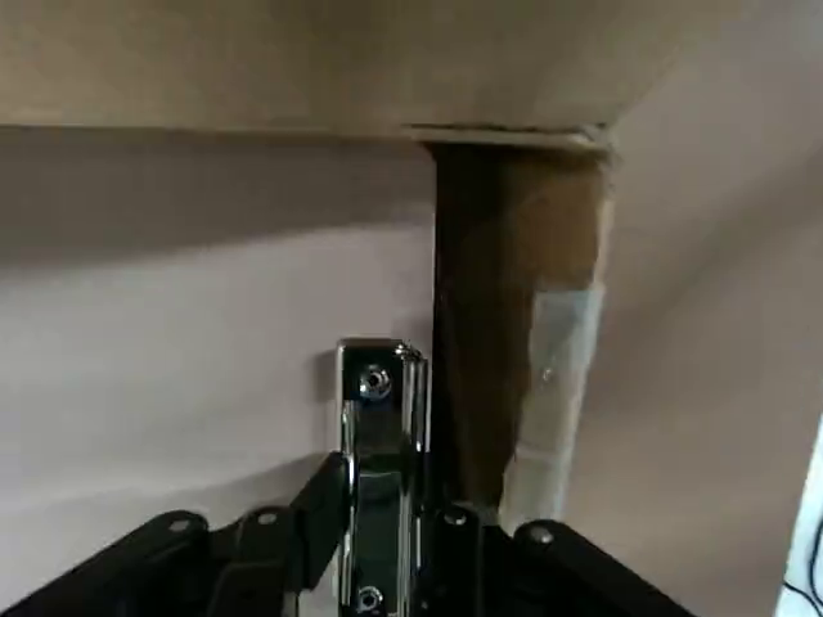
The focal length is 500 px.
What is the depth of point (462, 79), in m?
0.107
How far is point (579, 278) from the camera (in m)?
0.142
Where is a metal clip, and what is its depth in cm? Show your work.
Pixel: (381, 372)
Opposite edges: (349, 478), (425, 478)
Size in the image = 425 - 349 = 76 px
Real size ≈ 2.1 cm
Distance = focal length · real size / size in the image = 500 · 2.1 / 76 = 13.8 cm
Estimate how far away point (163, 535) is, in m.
0.101
